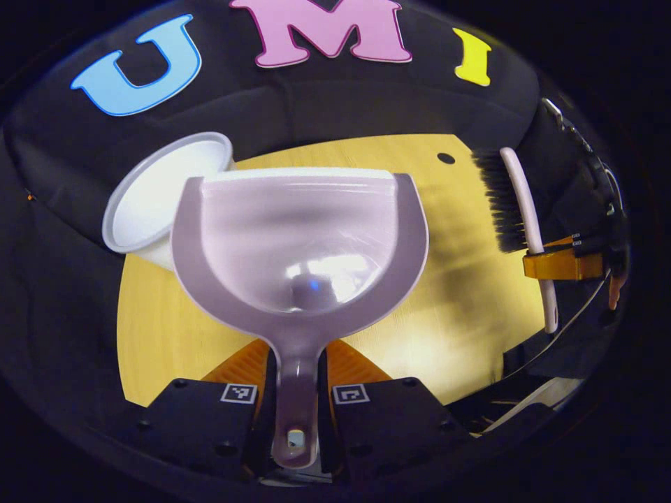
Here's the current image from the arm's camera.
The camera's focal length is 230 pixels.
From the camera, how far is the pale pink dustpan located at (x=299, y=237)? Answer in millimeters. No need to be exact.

Roughly 155 mm

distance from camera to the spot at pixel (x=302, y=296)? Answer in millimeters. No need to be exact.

Roughly 149 mm

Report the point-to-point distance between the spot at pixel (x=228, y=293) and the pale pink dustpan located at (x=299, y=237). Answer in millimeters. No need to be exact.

Roughly 66 mm

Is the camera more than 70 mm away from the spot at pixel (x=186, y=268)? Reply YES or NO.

YES

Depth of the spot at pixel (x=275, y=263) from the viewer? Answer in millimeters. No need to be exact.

Roughly 151 mm

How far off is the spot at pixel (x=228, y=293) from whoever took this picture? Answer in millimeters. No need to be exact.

Roughly 133 mm

